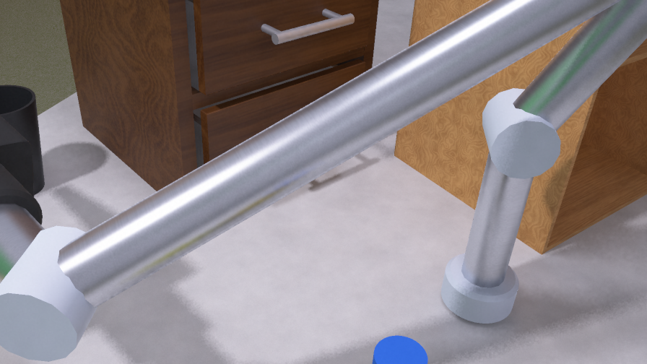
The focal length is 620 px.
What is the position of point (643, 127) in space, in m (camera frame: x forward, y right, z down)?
(0.783, 0.402, -0.068)

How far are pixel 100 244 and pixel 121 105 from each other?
406 mm

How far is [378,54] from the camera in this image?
110.1 centimetres

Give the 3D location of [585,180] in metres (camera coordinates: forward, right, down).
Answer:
(0.780, 0.327, -0.001)

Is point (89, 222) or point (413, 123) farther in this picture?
point (413, 123)

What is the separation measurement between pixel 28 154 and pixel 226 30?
0.737 feet

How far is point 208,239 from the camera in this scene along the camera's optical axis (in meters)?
0.358

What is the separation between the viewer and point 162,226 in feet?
1.122

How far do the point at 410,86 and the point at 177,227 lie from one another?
0.499 feet

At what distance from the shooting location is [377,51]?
111.2 centimetres

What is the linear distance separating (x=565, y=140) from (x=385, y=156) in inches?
10.42

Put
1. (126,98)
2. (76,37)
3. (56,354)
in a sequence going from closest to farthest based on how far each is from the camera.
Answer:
(56,354)
(126,98)
(76,37)

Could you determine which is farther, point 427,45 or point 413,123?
point 413,123

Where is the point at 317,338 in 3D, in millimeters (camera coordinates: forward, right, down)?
(553, -5, 138)

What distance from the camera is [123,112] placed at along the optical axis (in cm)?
71.7

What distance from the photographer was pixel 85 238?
1.138 feet

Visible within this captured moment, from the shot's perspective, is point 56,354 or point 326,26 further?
point 326,26

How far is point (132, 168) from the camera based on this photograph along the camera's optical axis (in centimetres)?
75.7

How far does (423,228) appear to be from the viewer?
692 mm

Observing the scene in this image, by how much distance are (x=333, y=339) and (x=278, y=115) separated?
0.855 ft

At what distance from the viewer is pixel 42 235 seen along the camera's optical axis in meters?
0.361

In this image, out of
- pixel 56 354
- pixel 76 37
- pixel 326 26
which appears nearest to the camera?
pixel 56 354

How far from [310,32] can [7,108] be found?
35.4 centimetres
